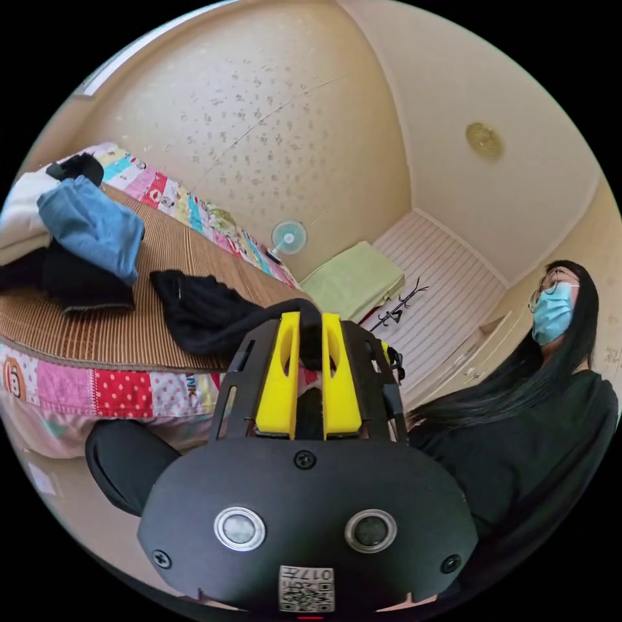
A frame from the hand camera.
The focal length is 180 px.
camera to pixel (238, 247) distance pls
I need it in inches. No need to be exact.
47 in.
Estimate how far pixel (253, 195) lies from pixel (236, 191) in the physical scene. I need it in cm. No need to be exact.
16 cm.
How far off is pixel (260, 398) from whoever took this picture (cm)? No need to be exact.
7 cm.
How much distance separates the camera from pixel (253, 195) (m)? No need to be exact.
1.43 m.
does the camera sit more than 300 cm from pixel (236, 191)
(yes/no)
No.
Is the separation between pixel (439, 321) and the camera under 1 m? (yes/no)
No.
